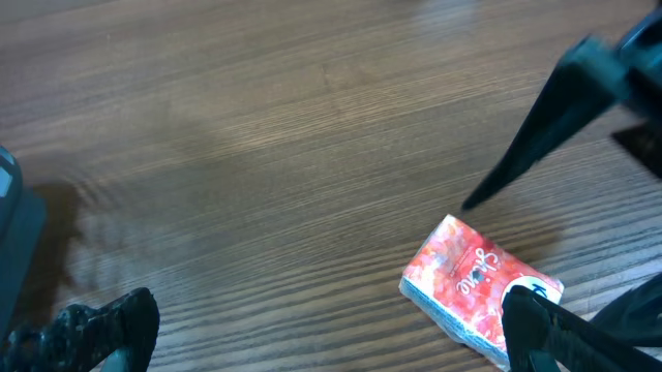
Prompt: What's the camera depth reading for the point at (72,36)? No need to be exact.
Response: 0.45 m

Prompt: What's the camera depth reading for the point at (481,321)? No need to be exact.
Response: 0.17 m

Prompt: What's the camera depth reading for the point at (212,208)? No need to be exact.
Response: 0.26 m

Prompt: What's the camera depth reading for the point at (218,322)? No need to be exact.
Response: 0.21 m

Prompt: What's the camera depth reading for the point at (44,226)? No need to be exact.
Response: 0.27 m

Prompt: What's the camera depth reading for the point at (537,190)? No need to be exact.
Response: 0.24 m

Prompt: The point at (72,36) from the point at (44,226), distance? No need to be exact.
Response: 0.32 m

